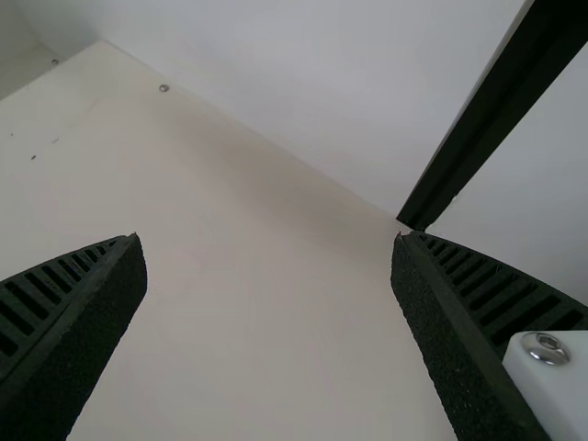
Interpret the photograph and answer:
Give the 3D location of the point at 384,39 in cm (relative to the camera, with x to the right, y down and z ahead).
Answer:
(7.6, -15.2, 30.1)

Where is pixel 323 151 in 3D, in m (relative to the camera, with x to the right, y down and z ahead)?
(0.037, -0.088, 0.463)

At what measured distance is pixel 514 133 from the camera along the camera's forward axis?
0.291 meters

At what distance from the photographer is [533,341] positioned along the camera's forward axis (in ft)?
0.201

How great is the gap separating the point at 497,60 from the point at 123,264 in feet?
0.919

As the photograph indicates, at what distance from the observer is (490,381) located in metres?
0.060

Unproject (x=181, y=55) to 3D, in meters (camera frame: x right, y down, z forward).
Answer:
(-0.160, -0.232, 0.506)

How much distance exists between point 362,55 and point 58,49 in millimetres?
726

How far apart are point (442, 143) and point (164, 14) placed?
0.382 metres

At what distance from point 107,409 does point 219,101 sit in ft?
1.344

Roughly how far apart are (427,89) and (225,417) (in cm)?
36.1

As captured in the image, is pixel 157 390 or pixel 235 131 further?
pixel 235 131

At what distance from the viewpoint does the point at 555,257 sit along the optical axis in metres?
0.358

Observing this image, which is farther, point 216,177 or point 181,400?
point 216,177

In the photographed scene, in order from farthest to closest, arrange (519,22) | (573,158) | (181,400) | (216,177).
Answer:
1. (216,177)
2. (181,400)
3. (573,158)
4. (519,22)

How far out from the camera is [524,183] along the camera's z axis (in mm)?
320

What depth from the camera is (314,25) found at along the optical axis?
33.5cm

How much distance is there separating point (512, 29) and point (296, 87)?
0.736 ft

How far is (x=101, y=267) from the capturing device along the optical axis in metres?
0.093

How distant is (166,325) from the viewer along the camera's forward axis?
0.393 metres

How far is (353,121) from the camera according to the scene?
393 mm

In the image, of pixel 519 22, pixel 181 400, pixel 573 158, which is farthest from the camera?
pixel 181 400

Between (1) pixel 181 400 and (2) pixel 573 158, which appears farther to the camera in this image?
(1) pixel 181 400
